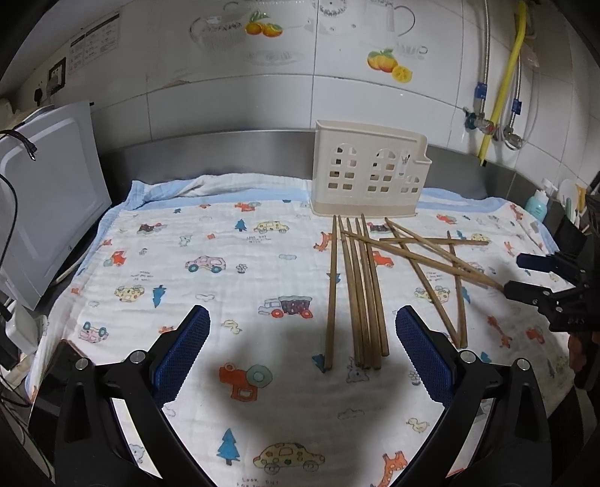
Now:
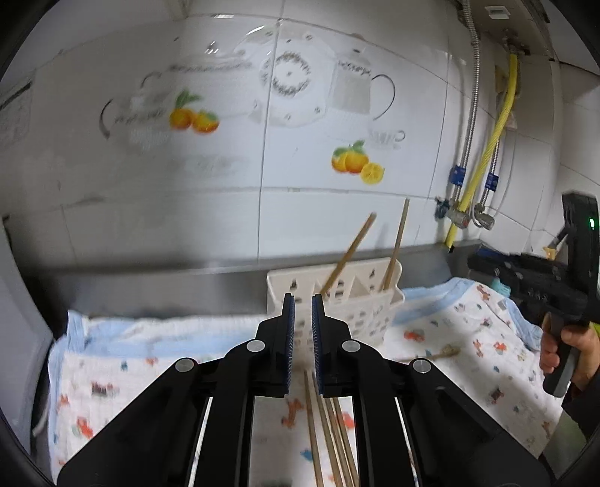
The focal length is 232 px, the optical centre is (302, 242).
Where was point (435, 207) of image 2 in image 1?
[465, 118]
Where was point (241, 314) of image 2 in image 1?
[291, 176]
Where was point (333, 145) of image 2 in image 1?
[368, 50]
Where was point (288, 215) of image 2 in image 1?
[335, 96]
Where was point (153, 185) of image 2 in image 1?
[230, 70]
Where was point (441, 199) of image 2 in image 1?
[469, 111]
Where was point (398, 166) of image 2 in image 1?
[424, 73]
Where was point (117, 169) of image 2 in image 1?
[203, 60]
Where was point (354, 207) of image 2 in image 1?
[388, 98]
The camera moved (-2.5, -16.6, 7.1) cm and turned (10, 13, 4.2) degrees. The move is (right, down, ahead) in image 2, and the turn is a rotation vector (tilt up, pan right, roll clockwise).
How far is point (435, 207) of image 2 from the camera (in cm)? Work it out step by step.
Match in image 1: (465, 118)
Lens distortion: too large to triangulate
Estimated depth ≈ 43.8 cm
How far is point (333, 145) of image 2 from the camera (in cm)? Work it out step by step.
Match in image 1: (368, 50)
Lens distortion: too large to triangulate
Estimated depth ≈ 31.0 cm
